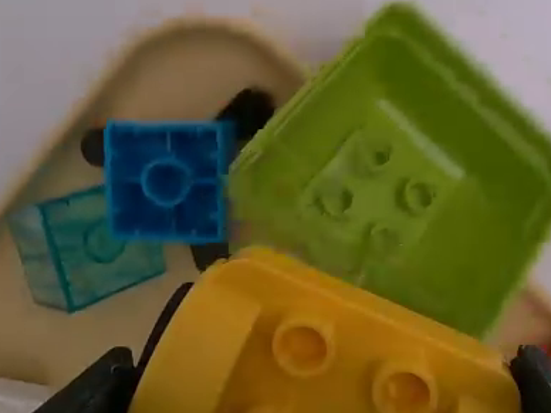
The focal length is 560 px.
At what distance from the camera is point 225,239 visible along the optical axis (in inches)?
6.23

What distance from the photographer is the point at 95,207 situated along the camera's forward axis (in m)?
0.166

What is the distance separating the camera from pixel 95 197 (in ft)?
0.543

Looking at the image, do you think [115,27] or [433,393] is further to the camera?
[115,27]

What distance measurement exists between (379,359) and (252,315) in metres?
0.020

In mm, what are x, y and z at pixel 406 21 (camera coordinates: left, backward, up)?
(-30, -124, 42)

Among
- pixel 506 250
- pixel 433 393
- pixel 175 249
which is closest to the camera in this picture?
pixel 433 393

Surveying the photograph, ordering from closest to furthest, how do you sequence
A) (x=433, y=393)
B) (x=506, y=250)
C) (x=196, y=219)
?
(x=433, y=393), (x=506, y=250), (x=196, y=219)

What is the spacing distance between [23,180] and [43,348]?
5.8 cm

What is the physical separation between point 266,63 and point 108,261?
0.247ft

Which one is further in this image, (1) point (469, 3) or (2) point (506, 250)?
(1) point (469, 3)

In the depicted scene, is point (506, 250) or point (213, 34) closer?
point (506, 250)

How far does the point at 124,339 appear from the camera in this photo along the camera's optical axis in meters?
0.189

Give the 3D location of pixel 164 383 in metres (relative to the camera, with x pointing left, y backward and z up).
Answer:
(0.015, -0.078, -0.024)

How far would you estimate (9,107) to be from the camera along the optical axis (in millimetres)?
178

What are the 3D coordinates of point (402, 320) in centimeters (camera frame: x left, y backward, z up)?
(-1.9, -8.3, -1.7)

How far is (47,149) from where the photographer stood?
173 millimetres

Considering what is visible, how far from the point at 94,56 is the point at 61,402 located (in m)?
0.123

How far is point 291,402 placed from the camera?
82 millimetres

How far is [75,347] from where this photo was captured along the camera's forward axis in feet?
0.628

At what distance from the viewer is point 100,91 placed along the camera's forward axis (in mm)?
166

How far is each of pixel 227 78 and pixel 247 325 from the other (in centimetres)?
10.2

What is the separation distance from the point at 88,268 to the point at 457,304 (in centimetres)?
10.5
